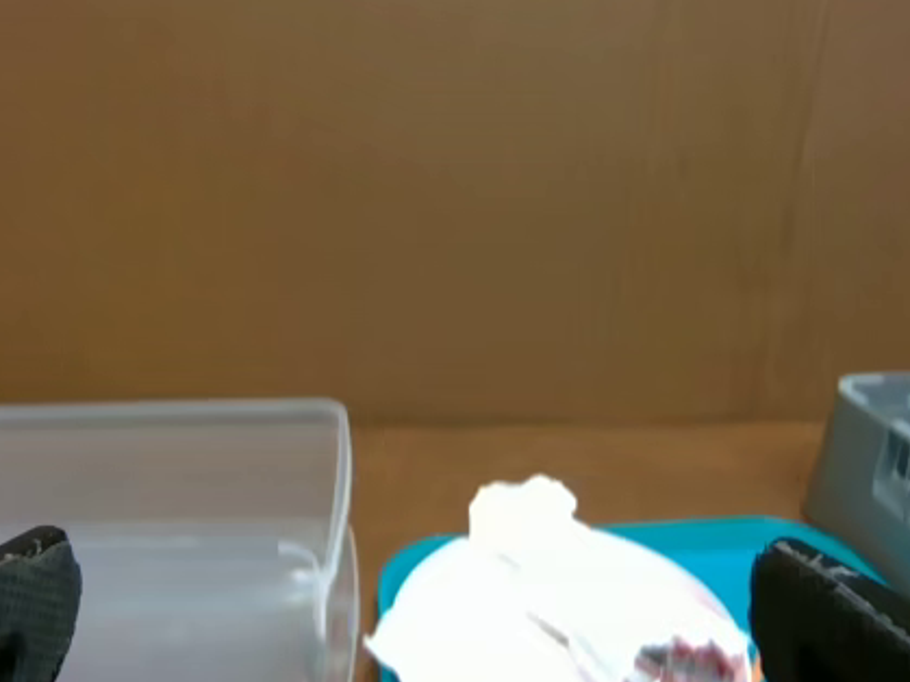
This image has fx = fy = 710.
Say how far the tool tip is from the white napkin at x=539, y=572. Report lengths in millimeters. 336
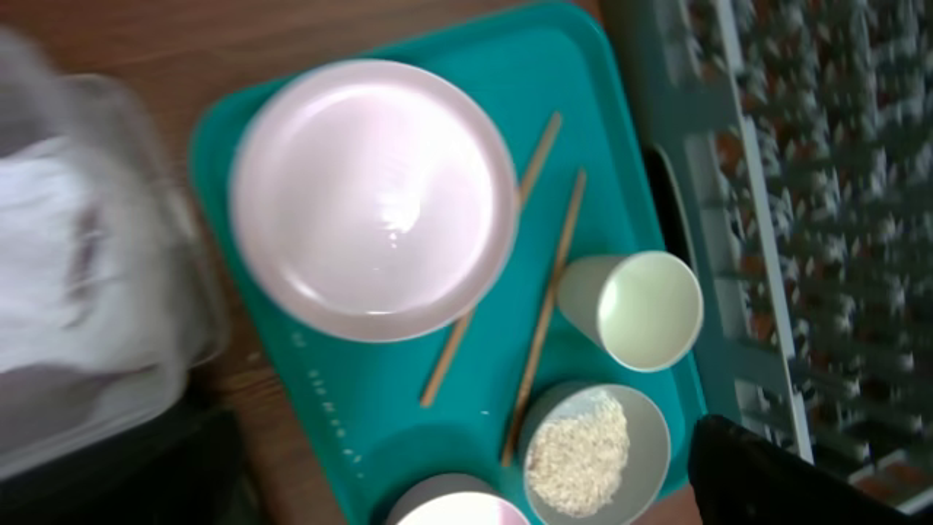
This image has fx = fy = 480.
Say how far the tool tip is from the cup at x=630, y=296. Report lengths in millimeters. 235
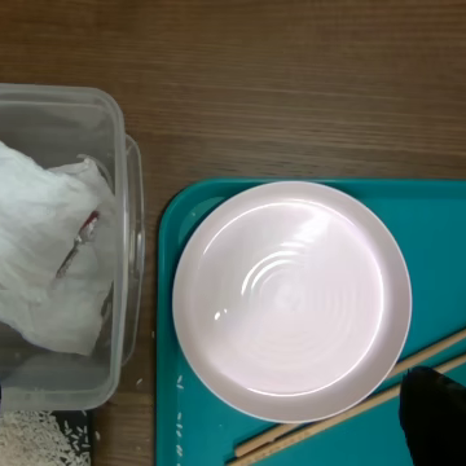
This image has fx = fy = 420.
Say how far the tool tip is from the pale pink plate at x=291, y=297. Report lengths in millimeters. 258
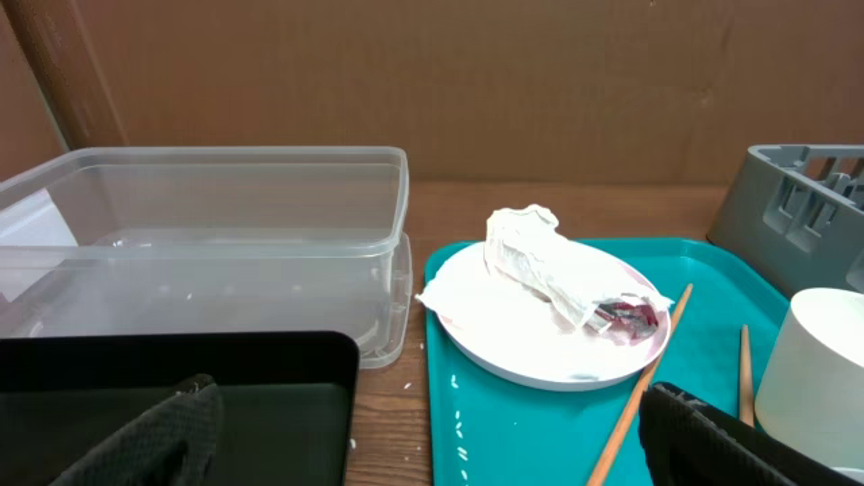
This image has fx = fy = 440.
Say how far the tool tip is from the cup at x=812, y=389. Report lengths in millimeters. 247
